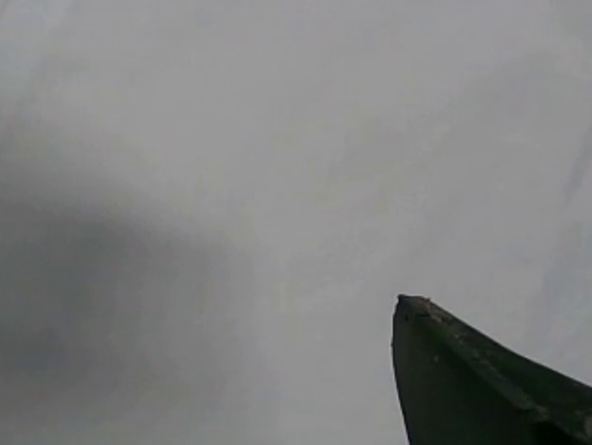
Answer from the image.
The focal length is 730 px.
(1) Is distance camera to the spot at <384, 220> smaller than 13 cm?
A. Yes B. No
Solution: B
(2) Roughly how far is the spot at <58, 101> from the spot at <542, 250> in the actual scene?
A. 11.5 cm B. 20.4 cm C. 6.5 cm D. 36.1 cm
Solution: B
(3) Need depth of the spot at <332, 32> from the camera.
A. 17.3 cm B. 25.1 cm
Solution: B
